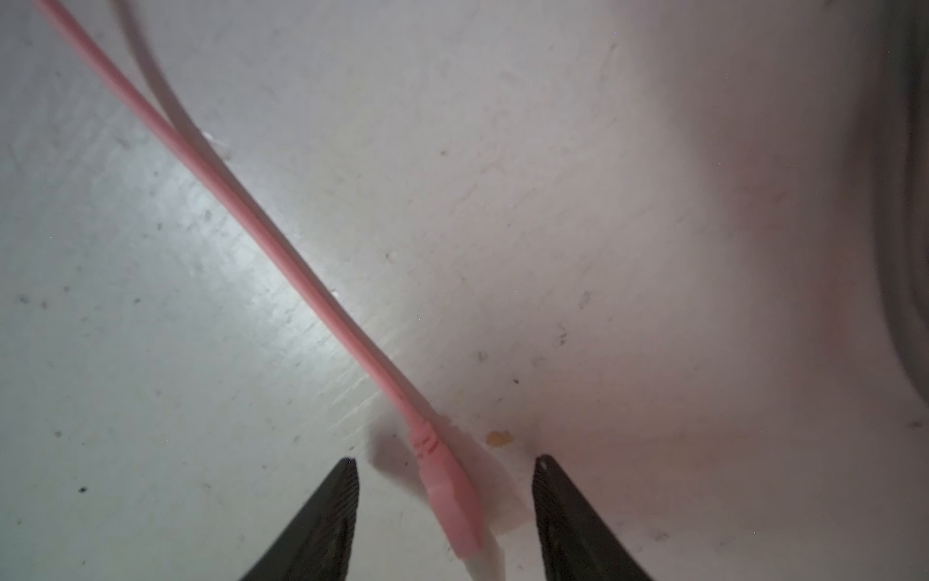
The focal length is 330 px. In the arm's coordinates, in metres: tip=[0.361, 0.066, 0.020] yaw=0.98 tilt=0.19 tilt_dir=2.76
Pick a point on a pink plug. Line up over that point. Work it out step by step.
Pink plug: pixel (453, 502)
Where the gripper would land: (442, 469)
Error right in the picture ≈ 0.003 m
Error up in the picture ≈ -0.008 m
Picture right, in the arm's axes = (cos(yaw), sin(yaw)) = (cos(0.98), sin(0.98)) = (0.557, 0.830)
Picture up, in the arm's axes = (-sin(yaw), cos(yaw)) = (-0.830, 0.557)
Move = error right * picture right + error up * picture up = 0.003 * (0.557, 0.830) + (-0.008) * (-0.830, 0.557) = (0.008, -0.002) m
Goal = tip + move = (0.361, 0.066) + (0.008, -0.002) = (0.369, 0.064) m
Length of the move = sqrt(0.008^2 + (-0.002)^2) = 0.008 m
Lined up to begin with (within 0.02 m)? 0.008 < 0.02, so yes
